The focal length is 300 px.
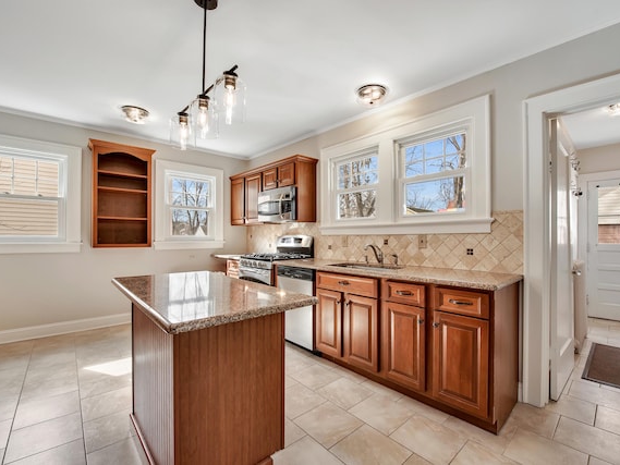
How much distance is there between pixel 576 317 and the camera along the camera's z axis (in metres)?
3.06

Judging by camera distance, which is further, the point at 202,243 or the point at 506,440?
the point at 202,243

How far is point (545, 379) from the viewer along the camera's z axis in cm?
207

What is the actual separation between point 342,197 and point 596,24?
248cm

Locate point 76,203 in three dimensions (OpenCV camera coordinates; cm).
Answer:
(-285, -36, 380)

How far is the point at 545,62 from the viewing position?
6.84ft

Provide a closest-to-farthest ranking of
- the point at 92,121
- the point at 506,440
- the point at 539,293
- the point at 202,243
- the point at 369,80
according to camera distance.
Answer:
the point at 506,440, the point at 539,293, the point at 369,80, the point at 92,121, the point at 202,243

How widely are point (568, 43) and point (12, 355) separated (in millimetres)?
5418

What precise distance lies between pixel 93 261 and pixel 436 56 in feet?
14.5

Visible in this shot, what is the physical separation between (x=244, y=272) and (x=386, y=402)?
224cm

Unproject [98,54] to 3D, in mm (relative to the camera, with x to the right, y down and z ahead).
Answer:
(-1604, -1352, 2359)

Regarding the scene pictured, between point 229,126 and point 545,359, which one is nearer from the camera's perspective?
point 545,359

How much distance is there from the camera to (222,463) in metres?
1.31

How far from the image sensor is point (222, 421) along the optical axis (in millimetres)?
1296

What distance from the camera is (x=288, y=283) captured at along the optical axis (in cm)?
320

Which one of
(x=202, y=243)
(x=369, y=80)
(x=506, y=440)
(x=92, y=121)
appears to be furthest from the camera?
(x=202, y=243)

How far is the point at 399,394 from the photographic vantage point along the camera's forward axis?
229 cm

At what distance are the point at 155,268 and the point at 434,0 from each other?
4.36 m

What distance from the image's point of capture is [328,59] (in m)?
2.35

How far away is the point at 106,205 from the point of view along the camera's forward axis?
4.10 metres

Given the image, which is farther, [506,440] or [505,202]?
[505,202]

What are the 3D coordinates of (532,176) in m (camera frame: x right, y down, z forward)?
(1.59, -0.40, 2.12)

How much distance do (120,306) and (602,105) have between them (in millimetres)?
5273
